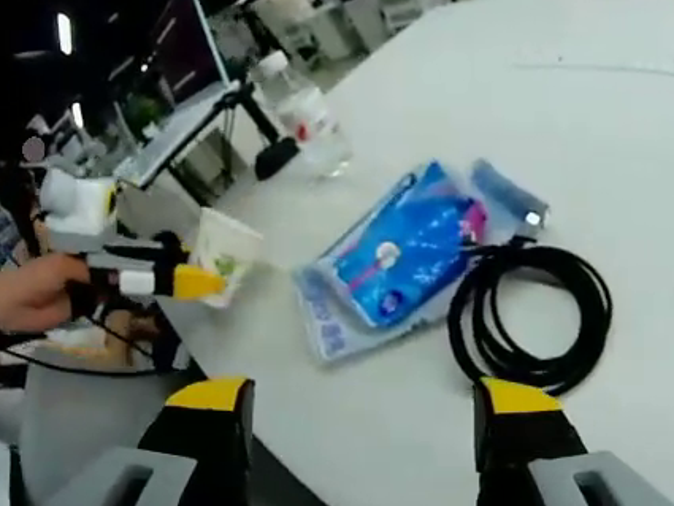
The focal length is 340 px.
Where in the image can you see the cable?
[532,311]

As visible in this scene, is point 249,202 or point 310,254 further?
point 249,202

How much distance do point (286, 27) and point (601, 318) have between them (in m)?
4.95

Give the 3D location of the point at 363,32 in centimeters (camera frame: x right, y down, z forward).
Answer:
(25.6, -227.7, 293.1)

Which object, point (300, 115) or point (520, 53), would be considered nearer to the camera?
point (300, 115)

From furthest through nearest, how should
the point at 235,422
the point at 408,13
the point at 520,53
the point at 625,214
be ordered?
1. the point at 408,13
2. the point at 520,53
3. the point at 625,214
4. the point at 235,422

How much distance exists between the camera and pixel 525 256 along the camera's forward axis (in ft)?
0.67

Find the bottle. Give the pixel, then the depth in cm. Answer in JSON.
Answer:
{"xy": [311, 126], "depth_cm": 37.9}

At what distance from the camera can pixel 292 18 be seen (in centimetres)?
379.4

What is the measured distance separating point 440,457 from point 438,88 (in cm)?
49.9

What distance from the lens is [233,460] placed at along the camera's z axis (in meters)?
0.07

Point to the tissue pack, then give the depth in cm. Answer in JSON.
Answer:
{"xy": [408, 253], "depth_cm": 26.2}

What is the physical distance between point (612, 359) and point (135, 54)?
507.4cm

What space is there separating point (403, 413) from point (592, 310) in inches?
5.53

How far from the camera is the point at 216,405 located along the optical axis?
8.8 cm

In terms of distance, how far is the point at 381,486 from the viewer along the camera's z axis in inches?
6.92

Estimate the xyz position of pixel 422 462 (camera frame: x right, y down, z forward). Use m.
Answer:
(0.050, 0.132, 0.175)

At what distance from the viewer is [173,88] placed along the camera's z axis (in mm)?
695

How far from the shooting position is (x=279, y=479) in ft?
0.69

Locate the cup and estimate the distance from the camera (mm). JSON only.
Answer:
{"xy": [221, 254], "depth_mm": 299}

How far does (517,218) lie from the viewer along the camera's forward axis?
235 millimetres
